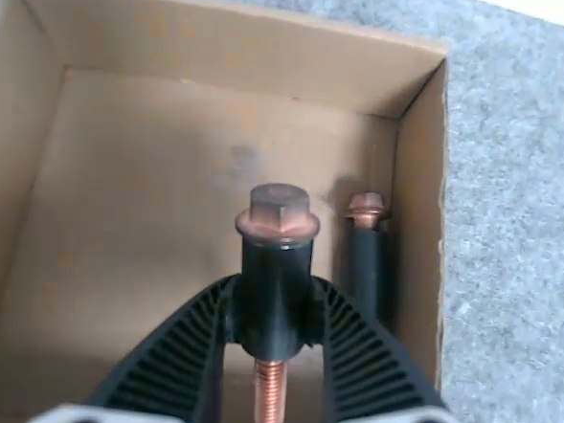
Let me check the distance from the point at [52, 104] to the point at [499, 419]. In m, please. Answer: Approx. 0.223 m
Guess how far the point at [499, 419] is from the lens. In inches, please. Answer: Approx. 6.9 in
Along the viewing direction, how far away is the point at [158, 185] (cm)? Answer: Approx. 18.6 cm
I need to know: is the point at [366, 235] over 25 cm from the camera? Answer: No
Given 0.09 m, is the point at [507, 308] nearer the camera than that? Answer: No
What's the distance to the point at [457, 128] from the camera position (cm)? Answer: Approx. 20.4 cm
